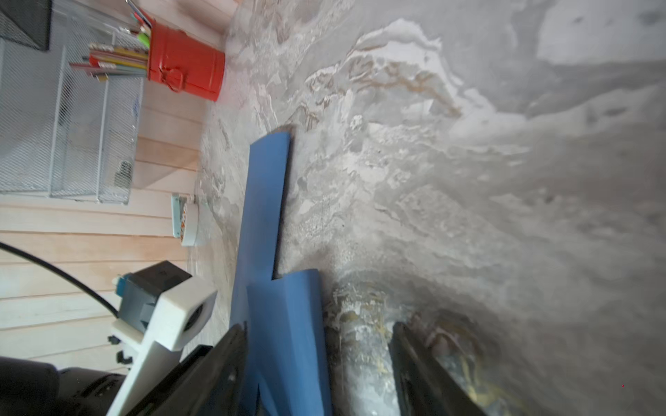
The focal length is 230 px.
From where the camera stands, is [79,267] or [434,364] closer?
[434,364]

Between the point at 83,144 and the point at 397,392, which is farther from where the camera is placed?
the point at 83,144

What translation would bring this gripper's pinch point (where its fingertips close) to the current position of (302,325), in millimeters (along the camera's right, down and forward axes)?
(-12, 14, 41)

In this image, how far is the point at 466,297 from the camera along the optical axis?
0.261ft

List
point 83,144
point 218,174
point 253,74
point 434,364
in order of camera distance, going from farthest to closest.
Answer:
point 83,144 > point 218,174 > point 253,74 > point 434,364

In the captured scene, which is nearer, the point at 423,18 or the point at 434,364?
the point at 434,364

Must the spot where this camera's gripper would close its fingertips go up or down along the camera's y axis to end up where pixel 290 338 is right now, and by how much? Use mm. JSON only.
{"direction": "down", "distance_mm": 30}

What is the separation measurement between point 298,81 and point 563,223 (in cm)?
18.8

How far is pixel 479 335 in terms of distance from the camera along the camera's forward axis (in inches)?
2.96

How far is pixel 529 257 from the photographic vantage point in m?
0.067

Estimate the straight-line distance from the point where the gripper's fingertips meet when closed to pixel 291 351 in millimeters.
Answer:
68

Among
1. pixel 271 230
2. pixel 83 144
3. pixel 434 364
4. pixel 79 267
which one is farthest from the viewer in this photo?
pixel 79 267

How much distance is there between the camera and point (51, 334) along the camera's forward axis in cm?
54.4

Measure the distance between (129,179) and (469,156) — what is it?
63.7cm

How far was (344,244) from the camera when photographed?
131mm

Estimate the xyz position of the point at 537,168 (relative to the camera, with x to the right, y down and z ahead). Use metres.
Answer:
(0.063, -0.010, 0.068)

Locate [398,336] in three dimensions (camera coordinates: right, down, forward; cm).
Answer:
(2.9, 4.6, 8.8)

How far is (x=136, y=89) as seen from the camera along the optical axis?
19.80 inches

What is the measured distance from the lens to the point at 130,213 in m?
0.592

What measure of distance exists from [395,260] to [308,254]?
7.1 centimetres

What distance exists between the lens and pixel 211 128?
19.81 inches

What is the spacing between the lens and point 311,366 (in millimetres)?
129

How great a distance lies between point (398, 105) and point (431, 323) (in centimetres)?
8.9

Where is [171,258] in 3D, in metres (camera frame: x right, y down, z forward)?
(-0.421, 0.138, 0.654)

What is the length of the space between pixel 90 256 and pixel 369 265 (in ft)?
2.425

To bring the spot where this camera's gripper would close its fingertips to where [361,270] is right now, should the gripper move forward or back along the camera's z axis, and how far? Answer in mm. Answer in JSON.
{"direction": "forward", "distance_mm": 24}

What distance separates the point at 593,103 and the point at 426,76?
5.4 centimetres
